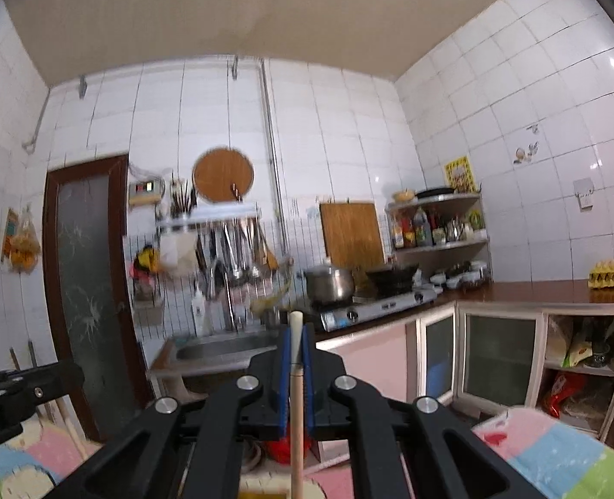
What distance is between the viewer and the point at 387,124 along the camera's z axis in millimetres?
2077

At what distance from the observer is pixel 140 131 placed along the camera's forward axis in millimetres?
1337

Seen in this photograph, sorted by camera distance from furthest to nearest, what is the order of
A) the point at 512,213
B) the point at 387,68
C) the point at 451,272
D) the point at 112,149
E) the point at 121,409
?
1. the point at 387,68
2. the point at 451,272
3. the point at 512,213
4. the point at 112,149
5. the point at 121,409

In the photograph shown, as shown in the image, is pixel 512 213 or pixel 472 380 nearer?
pixel 472 380

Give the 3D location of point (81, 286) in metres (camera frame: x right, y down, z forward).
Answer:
(-1.331, 0.200, 1.137)

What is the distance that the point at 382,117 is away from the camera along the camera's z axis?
2063 mm

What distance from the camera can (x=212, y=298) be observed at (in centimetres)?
137.6

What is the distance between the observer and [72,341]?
1064mm

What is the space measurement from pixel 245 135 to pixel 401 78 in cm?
172.0

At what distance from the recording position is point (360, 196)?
1.851 m

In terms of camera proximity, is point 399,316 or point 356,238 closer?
point 399,316

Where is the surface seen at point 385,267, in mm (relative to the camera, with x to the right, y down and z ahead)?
(428, 95, 1406)

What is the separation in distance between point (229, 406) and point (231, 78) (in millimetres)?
2084

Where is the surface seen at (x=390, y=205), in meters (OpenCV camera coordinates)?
(0.624, -0.332, 1.900)

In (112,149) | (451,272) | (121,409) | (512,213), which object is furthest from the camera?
(451,272)

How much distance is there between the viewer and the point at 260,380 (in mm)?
81

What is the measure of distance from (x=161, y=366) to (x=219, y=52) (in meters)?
2.046

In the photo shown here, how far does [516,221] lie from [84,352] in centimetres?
288.7

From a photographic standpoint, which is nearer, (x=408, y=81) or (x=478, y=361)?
(x=478, y=361)

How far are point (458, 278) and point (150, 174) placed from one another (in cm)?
209.6

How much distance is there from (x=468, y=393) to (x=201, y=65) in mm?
2860

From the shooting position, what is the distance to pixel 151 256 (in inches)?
45.23

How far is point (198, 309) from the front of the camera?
131.6cm
